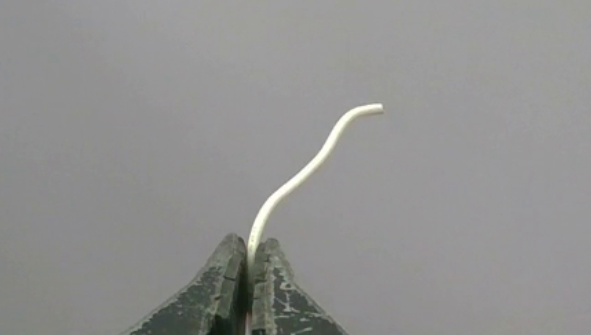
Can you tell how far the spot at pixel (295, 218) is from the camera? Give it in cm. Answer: 61.8
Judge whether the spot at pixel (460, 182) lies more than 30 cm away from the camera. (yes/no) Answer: Yes
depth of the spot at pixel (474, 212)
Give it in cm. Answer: 65.6
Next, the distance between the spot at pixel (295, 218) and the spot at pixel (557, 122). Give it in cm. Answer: 29.2
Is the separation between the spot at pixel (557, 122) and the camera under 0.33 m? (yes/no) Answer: No
